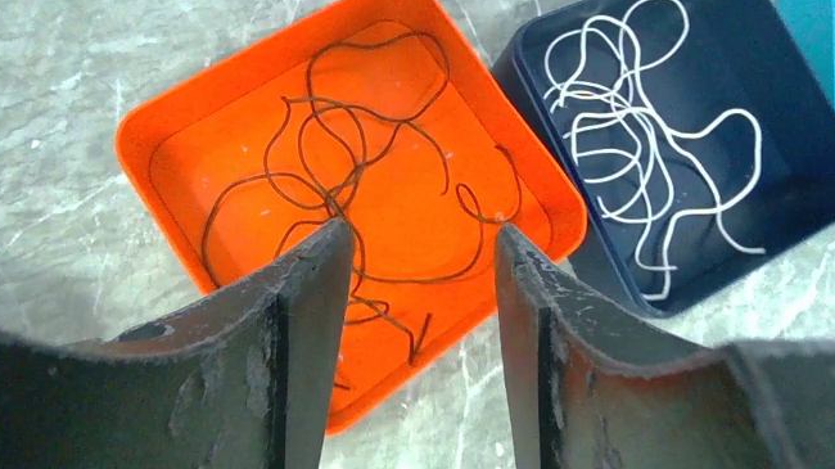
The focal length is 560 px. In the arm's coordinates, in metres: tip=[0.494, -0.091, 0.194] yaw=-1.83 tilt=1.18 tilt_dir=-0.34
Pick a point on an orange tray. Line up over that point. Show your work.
Orange tray: pixel (194, 136)
Where the gripper would land: (377, 282)
Gap right in the picture: about -0.109 m
Gap up in the picture: about 0.080 m
Picture right, in the arm's axes = (cos(yaw), sin(yaw)) = (cos(-1.83), sin(-1.83)) = (-0.256, -0.967)
Picture up, in the arm's axes = (-sin(yaw), cos(yaw)) = (0.967, -0.256)
Move = gap right * picture right + gap up * picture up = -0.109 * (-0.256, -0.967) + 0.080 * (0.967, -0.256) = (0.105, 0.085) m
Goal = tip + move = (0.494, -0.091) + (0.105, 0.085) = (0.599, -0.006) m
Length of the move = sqrt(0.105^2 + 0.085^2) = 0.135 m
Lined up already (within 0.02 m)? 0.135 >= 0.02, so no
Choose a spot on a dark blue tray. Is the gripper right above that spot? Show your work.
Dark blue tray: pixel (739, 66)
Where the gripper would land: (377, 282)
Gap right in the picture: about 0.250 m
Gap up in the picture: about 0.156 m
Picture right, in the arm's axes = (cos(yaw), sin(yaw)) = (cos(-1.83), sin(-1.83)) = (-0.256, -0.967)
Picture up, in the arm's axes = (-sin(yaw), cos(yaw)) = (0.967, -0.256)
Move = gap right * picture right + gap up * picture up = 0.250 * (-0.256, -0.967) + 0.156 * (0.967, -0.256) = (0.087, -0.282) m
Goal = tip + move = (0.494, -0.091) + (0.087, -0.282) = (0.581, -0.373) m
Length of the move = sqrt(0.087^2 + (-0.282)^2) = 0.295 m
Lined up (within 0.02 m)? 0.295 >= 0.02, so no
